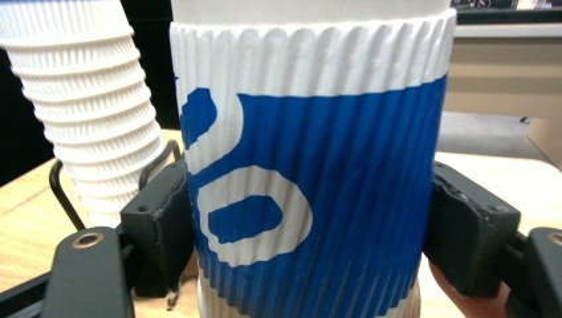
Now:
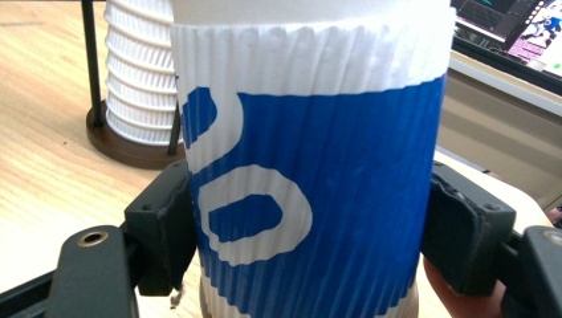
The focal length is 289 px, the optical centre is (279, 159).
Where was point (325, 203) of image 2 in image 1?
moved
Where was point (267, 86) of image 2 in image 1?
moved
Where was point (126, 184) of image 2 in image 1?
out of view
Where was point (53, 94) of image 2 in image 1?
hidden
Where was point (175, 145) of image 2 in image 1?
hidden
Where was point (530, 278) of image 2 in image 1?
on the gripper
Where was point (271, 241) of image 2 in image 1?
moved
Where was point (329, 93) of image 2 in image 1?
moved
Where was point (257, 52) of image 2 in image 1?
moved
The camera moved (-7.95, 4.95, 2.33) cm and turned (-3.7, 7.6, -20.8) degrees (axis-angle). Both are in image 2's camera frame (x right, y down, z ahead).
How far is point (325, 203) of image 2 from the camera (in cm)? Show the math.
Same point in image 1: it moved, so can't triangulate
Depth by eye ≈ 4.9 cm
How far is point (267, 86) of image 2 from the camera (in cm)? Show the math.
Same point in image 1: it moved, so can't triangulate
Depth by eye ≈ 4.4 cm
